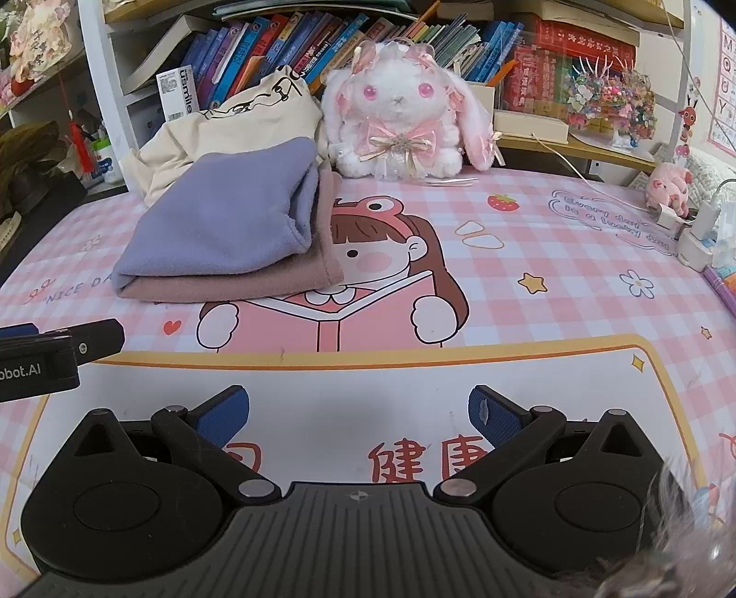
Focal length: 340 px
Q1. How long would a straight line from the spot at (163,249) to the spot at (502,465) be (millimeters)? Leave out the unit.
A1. 272

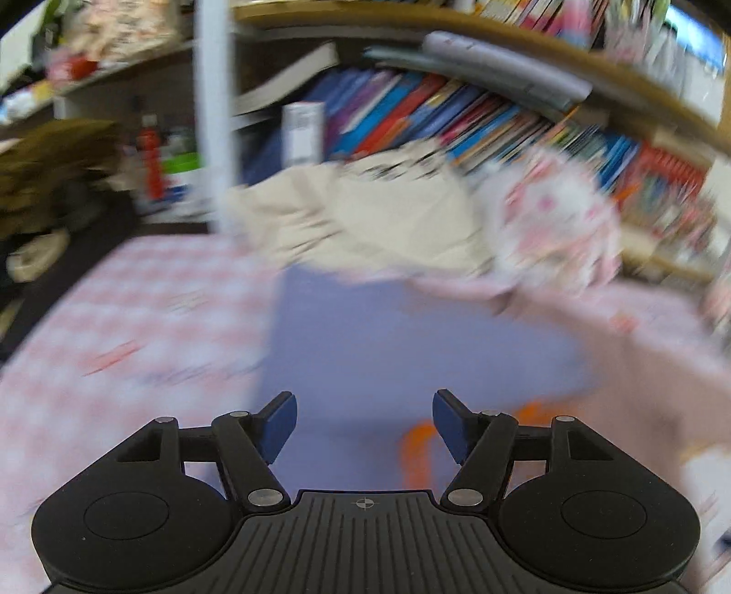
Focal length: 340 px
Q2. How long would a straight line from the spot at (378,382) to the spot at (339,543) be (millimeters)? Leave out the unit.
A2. 211

